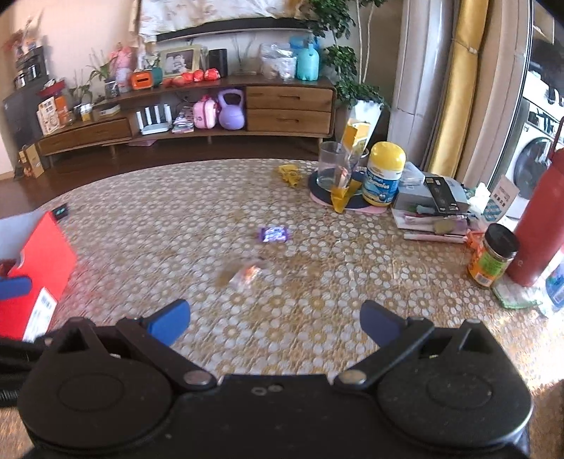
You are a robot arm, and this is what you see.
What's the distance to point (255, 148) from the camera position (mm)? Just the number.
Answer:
1665
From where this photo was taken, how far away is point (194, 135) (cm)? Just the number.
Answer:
156.0
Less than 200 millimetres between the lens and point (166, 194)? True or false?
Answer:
false
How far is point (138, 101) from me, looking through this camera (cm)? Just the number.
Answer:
150.7
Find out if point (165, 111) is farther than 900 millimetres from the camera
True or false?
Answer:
true
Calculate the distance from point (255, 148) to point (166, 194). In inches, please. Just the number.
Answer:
51.0
